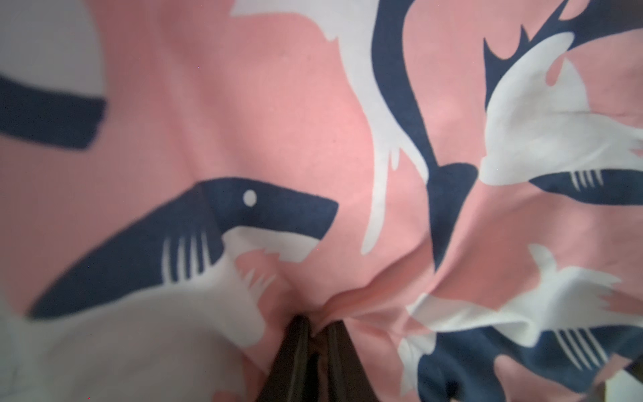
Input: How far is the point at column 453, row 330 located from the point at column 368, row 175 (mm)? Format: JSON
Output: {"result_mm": 85}
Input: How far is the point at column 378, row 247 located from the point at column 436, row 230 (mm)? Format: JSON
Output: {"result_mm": 28}
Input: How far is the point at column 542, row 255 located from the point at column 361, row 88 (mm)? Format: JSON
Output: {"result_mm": 116}
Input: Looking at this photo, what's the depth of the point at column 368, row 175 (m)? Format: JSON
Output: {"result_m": 0.083}
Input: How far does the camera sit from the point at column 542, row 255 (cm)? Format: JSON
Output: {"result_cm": 10.8}
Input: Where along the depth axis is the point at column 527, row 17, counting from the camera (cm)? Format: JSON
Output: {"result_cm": 9.4}
